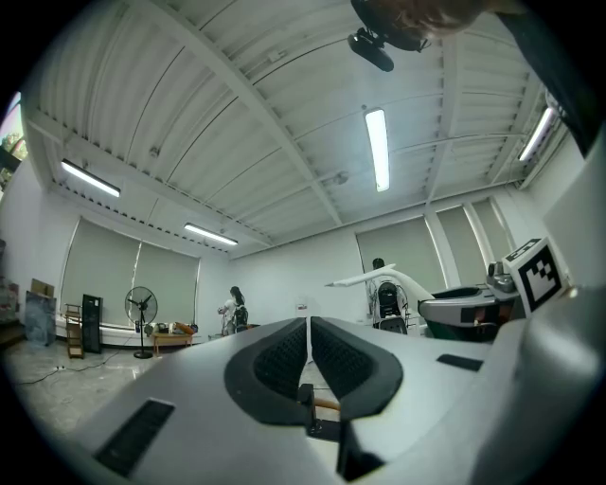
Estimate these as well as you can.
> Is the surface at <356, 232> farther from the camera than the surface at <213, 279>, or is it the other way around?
The surface at <213, 279>.
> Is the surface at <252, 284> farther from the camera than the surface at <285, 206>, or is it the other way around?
The surface at <252, 284>.
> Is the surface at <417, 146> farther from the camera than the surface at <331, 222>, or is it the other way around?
The surface at <331, 222>.
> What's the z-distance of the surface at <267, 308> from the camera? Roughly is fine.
About 11 feet.
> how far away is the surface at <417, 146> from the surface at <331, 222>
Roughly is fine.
About 7 feet.
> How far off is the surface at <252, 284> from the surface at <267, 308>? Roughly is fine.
About 3 feet.
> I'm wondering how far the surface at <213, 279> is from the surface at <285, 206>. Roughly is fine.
About 11 feet.
